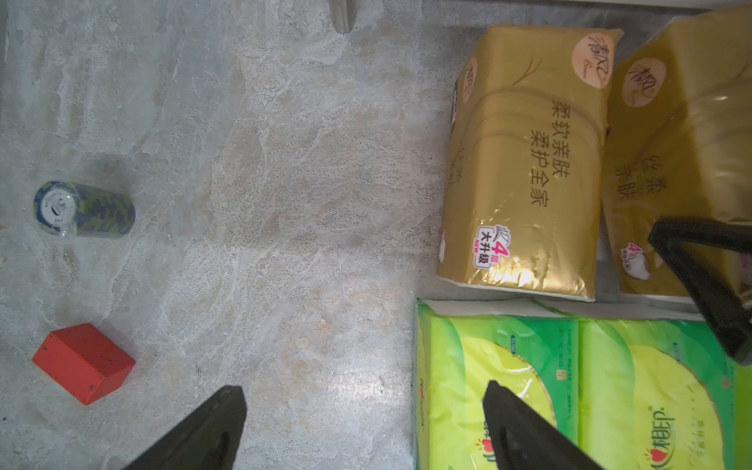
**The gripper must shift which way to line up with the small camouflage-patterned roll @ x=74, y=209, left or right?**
left

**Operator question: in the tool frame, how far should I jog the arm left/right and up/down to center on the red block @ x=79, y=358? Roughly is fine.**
23 centimeters to the left, then 8 centimeters down

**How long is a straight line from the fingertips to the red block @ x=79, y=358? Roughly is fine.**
26 centimeters

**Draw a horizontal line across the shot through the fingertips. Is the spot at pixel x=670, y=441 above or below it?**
below

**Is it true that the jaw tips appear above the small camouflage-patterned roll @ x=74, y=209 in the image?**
nope

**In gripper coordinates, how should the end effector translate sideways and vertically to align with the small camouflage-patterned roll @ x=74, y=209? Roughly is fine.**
21 centimeters to the left, then 2 centimeters up

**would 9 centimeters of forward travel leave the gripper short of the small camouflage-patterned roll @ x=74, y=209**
yep

